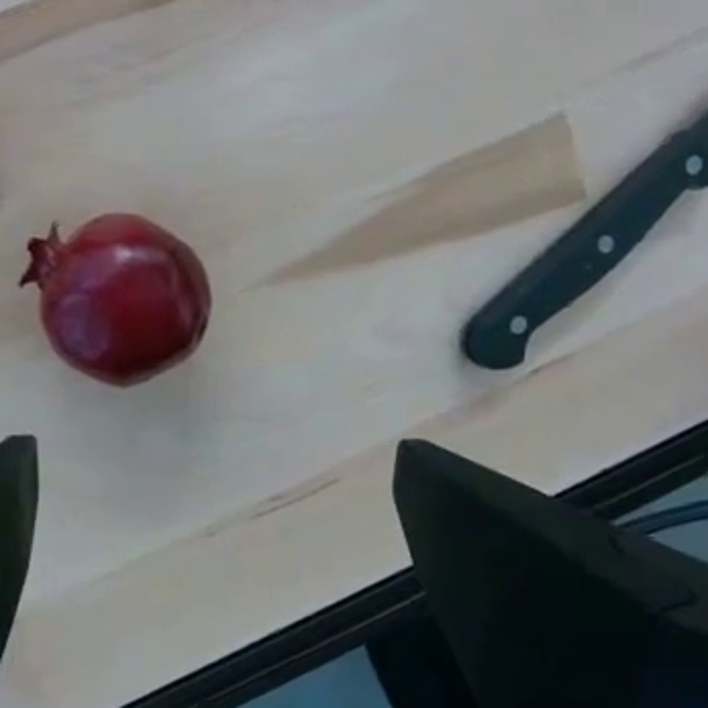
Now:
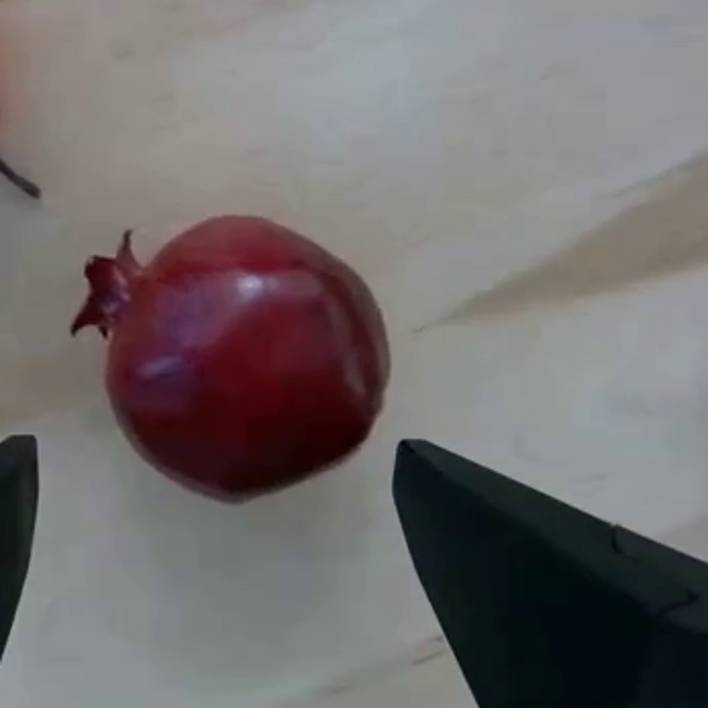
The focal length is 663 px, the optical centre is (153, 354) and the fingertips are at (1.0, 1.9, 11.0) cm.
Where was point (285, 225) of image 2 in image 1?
[149, 219]
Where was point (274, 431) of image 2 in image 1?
[137, 340]
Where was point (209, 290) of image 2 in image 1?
[99, 258]
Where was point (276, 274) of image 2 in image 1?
[140, 248]
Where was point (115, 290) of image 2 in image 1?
[46, 259]
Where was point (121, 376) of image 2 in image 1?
[48, 311]
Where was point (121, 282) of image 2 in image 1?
[50, 254]
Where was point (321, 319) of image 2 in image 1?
[164, 275]
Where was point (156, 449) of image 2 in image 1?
[70, 353]
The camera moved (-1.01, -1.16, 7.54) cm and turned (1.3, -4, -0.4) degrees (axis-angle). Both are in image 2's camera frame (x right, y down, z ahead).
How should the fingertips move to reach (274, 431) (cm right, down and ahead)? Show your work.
Match in image 1: (137, 340)
Lens distortion: small
Corrected for the turn = (137, 340) rotated by (-1.3, 4, 0.4) degrees = (183, 355)
Disparity in x = 183 − 274 = -91 px
Pixels from centre = 183 − 153 = 30 px
Depth = (focal length × move right − pixels from centre × move ahead) ÷ disparity = (663 × (-1.01) − 30 × 7.54) ÷ (-91) = (-669.63 − 226.2) ÷ (-91) = -895.83 ÷ (-91) = 9.8 cm
Right of the camera = (x − centre x) × depth ÷ focal length = (274 − 153) × 9.8 ÷ 663 = 1.8 cm
Down from the camera = (y − centre y) × depth ÷ focal length = (431 − 354) × 9.8 ÷ 663 = 1.1 cm
Offset = (right, down, depth) − fingertips = (1.8, 1.1, 9.8) − (1.0, 1.9, 11.0) = (0.8, -0.8, -1.2) cm
Would closing now pinch that exact spot? maybe
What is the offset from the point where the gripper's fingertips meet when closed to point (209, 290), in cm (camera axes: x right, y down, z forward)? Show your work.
Match in image 1: (99, 258)
Lens distortion: small
Corrected for the turn = (99, 258) rotated by (-1.3, 4, 0.4) degrees = (146, 273)
Disparity in x = 146 − 209 = -63 px
Pixels from centre = 146 − 153 = -7 px
Depth = (focal length × move right − pixels from centre × move ahead) ÷ disparity = (663 × (-1.01) − (-7) × 7.54) ÷ (-63) = (-669.63 − (-52.78)) ÷ (-63) = -616.85 ÷ (-63) = 9.8 cm
Right of the camera = (x − centre x) × depth ÷ focal length = (209 − 153) × 9.8 ÷ 663 = 0.8 cm
Down from the camera = (y − centre y) × depth ÷ focal length = (290 − 354) × 9.8 ÷ 663 = -0.9 cm
Offset = (right, down, depth) − fingertips = (0.8, -0.9, 9.8) − (1.0, 1.9, 11.0) = (-0.2, -2.8, -1.2) cm
Would closing now pinch that exact spot? no
